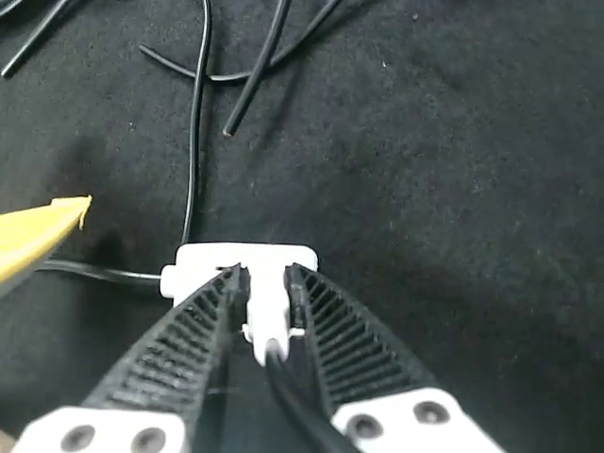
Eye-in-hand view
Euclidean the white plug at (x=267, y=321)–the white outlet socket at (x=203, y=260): 34 millimetres.
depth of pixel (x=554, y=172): 146 millimetres.
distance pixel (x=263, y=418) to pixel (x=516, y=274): 101 millimetres.
